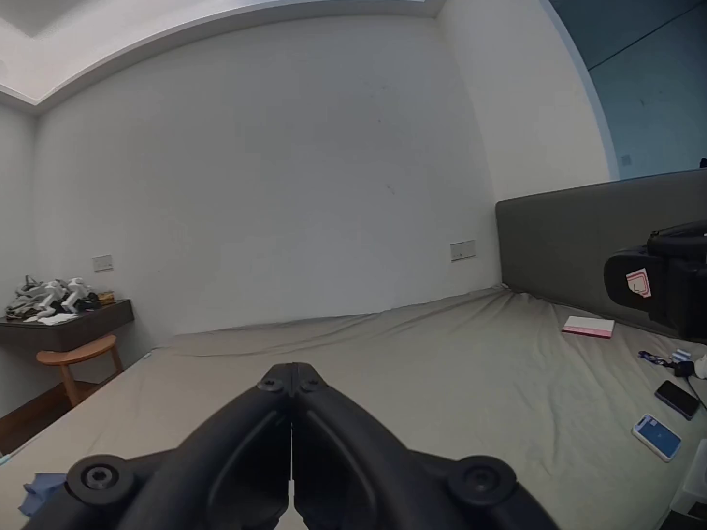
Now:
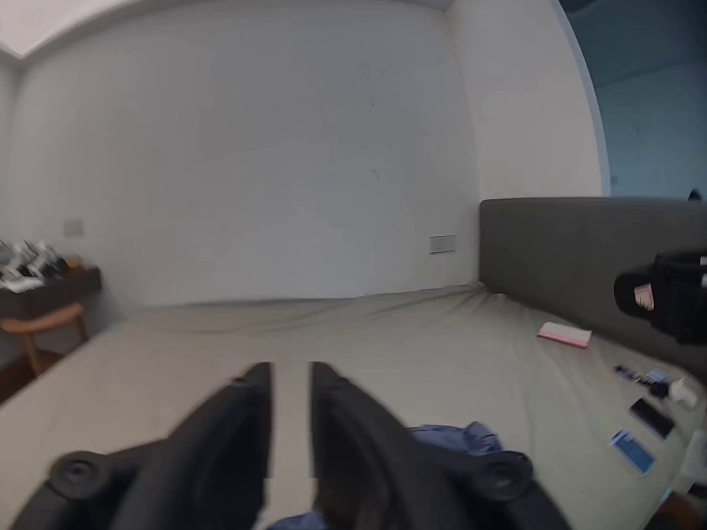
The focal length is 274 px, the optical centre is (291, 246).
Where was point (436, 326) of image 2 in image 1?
[460, 332]
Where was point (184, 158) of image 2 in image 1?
[204, 191]
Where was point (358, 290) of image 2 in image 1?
[383, 304]
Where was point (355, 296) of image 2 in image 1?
[380, 311]
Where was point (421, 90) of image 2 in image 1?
[424, 101]
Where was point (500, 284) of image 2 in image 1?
[522, 284]
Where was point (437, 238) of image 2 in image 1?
[457, 245]
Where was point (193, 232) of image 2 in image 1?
[218, 261]
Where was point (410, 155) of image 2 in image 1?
[420, 166]
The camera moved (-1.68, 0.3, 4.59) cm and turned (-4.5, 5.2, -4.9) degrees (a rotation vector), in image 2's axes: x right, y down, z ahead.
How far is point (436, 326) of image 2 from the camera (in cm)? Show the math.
Same point in image 1: (460, 332)
Lens distortion: too large to triangulate
Estimated depth ≈ 96.4 cm
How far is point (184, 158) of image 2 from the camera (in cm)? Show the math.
Same point in image 1: (204, 191)
Lens distortion: too large to triangulate
Estimated depth ≈ 133.3 cm
